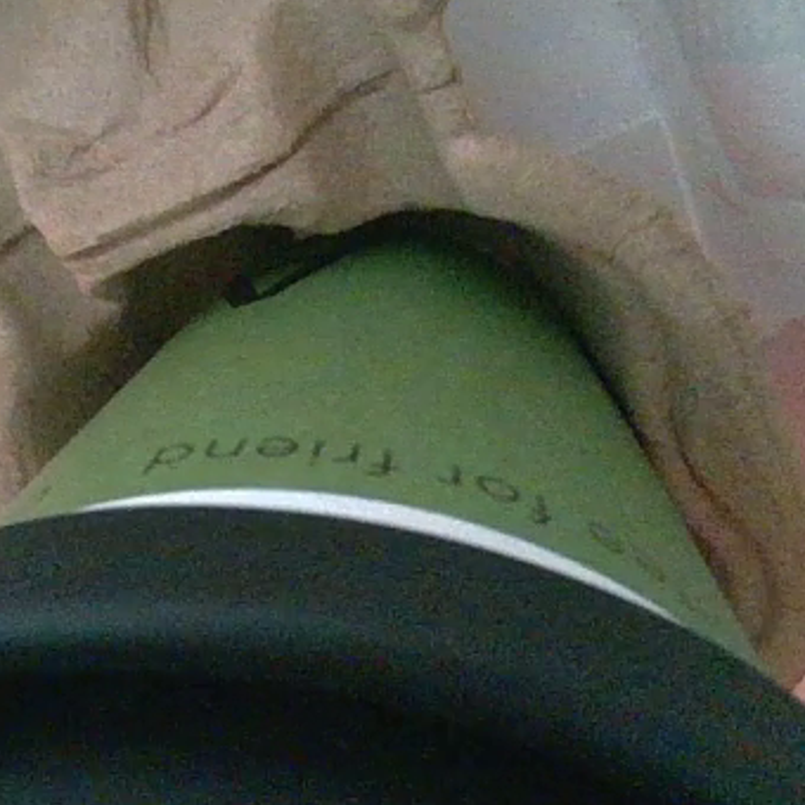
the brown pulp tray at (271, 36) distance along gripper axis (inches): 2
